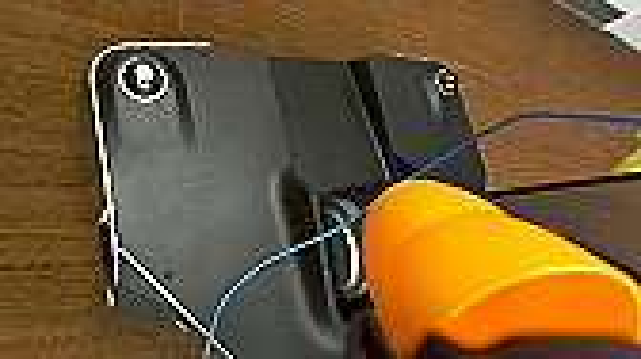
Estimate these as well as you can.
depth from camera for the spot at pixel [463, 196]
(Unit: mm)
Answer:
~171 millimetres
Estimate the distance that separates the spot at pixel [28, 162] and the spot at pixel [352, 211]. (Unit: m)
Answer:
~0.481 metres
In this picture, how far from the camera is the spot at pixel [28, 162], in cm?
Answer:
~50.8 centimetres
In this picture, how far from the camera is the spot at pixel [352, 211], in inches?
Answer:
~16.1 inches
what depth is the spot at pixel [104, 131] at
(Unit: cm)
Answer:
~38.7 centimetres
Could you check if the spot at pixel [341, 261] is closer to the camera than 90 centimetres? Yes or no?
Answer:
yes
